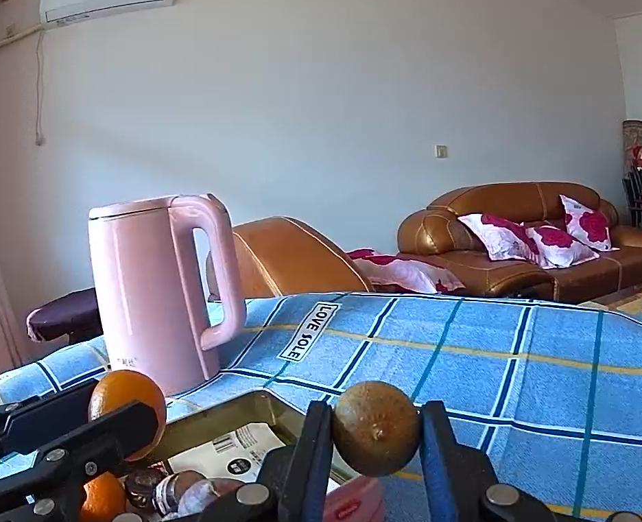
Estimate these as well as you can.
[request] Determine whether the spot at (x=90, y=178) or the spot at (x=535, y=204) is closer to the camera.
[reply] the spot at (x=90, y=178)
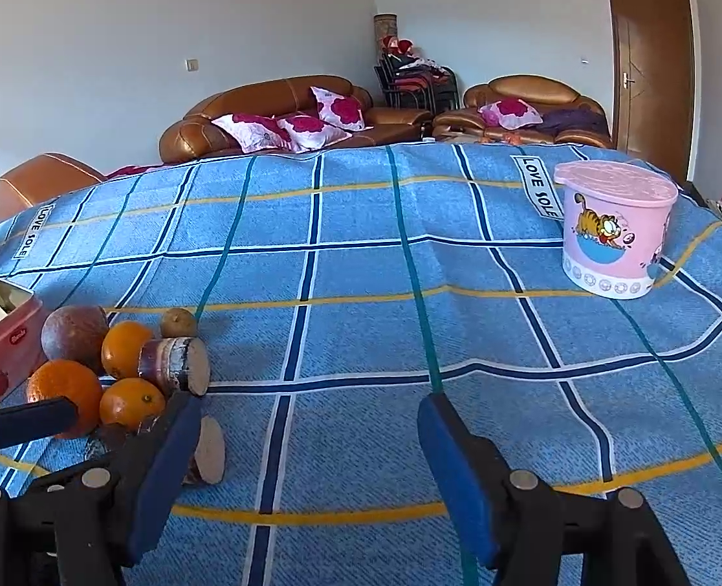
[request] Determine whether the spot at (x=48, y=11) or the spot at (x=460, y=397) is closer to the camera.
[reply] the spot at (x=460, y=397)
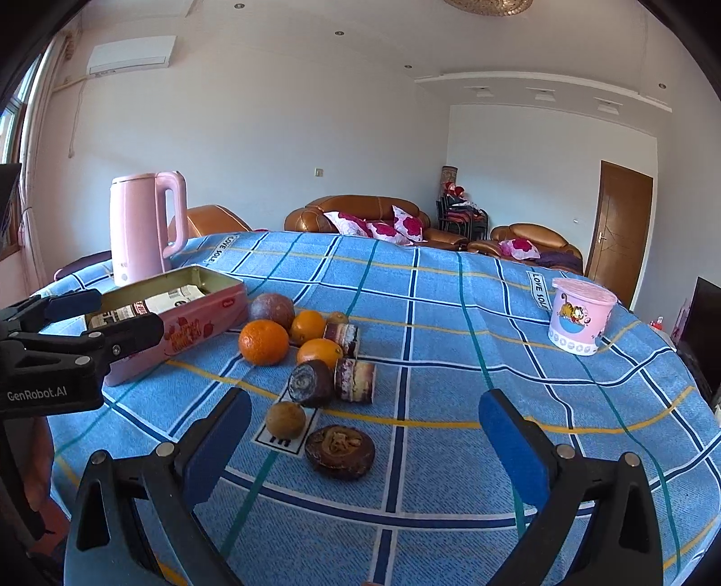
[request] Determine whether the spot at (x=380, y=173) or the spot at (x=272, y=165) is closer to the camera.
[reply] the spot at (x=272, y=165)
